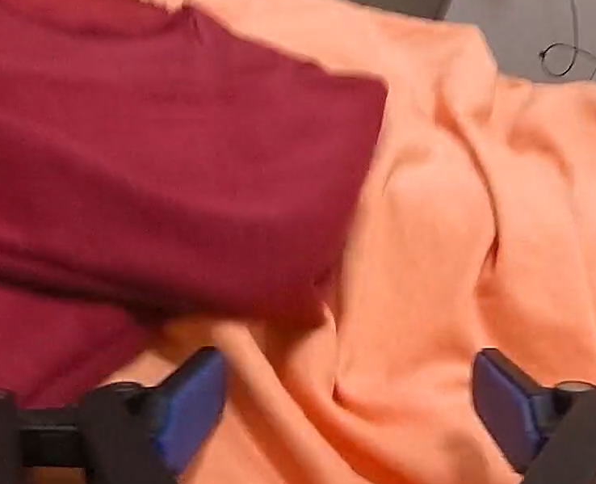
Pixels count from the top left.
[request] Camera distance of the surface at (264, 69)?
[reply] 11.3 in.
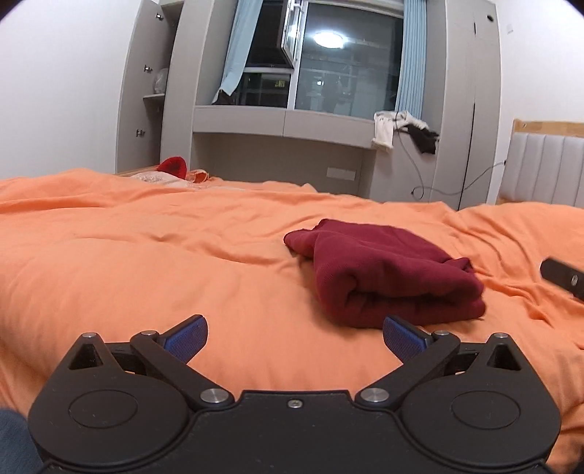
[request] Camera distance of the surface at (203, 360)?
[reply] 6.7 in.
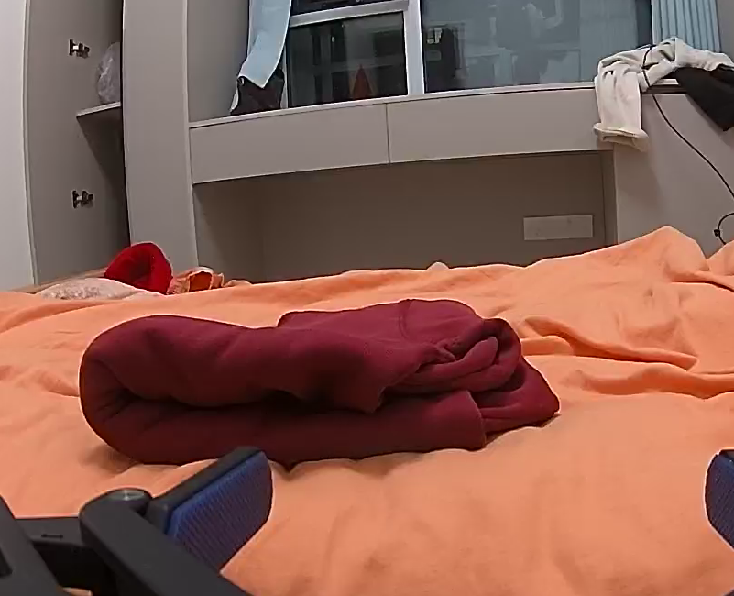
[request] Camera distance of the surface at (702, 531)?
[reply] 8.0 in.
